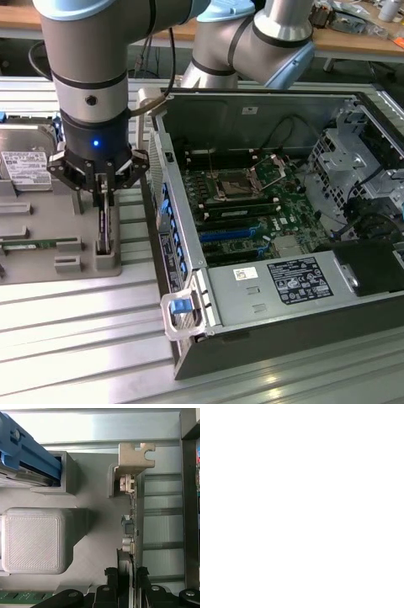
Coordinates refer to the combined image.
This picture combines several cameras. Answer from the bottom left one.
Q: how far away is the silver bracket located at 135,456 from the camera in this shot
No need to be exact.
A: 12 cm
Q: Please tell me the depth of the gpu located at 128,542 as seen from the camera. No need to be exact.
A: 15 cm
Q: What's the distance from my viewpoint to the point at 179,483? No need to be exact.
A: 22 cm
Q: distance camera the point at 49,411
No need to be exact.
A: 24 cm
